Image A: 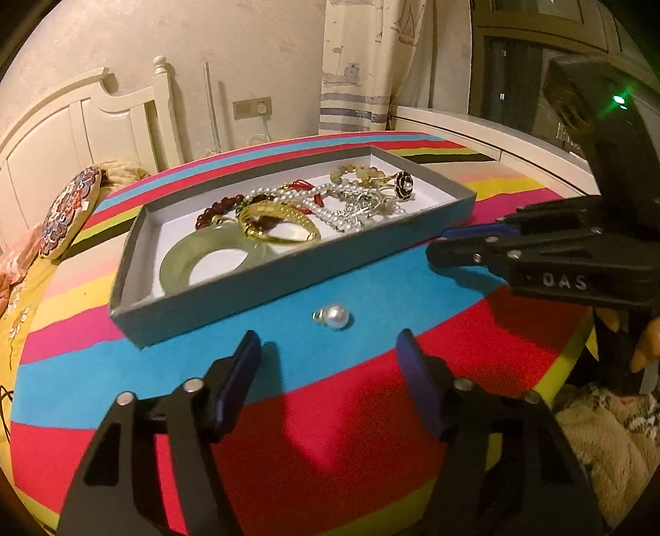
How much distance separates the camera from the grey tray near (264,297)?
14.6cm.

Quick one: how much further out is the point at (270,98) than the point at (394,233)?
76.9cm.

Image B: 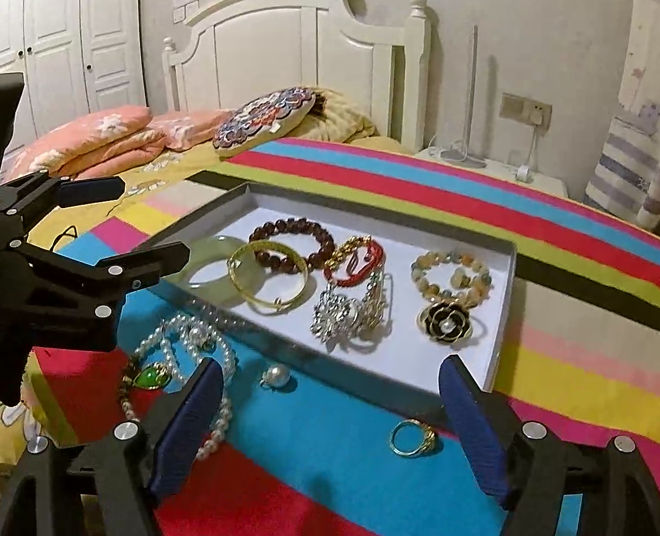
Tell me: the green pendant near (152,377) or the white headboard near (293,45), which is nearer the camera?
The green pendant.

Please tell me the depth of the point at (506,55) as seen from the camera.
82.8cm.

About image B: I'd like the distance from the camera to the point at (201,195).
43.9cm.

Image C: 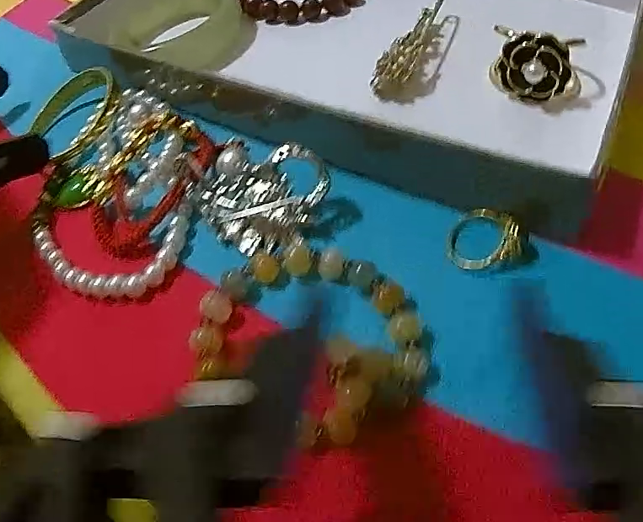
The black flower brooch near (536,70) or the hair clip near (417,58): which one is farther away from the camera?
The hair clip.

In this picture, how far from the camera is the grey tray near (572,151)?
17.2cm.

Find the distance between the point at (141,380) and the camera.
15.6cm.

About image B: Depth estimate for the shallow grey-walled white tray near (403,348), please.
20.9cm.

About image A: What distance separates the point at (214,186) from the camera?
24.5cm.

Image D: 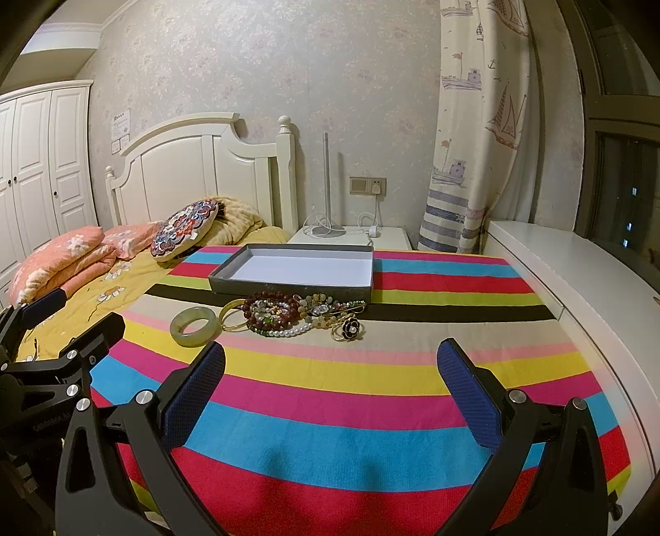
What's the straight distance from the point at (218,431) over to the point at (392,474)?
17.0cm.

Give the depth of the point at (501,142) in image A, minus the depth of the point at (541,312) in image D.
5.9cm.

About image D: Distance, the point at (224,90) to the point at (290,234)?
89.6cm.

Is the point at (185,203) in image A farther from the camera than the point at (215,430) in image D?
Yes.

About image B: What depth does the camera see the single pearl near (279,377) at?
18.6cm.

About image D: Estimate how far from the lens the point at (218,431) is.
20.0cm.

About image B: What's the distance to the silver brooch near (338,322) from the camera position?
22.1cm.

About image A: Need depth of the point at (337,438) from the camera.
9.1cm.

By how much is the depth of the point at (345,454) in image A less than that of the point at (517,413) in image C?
4.4cm.

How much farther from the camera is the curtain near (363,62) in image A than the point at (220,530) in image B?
56.2cm.

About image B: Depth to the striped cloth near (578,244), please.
32.0cm.

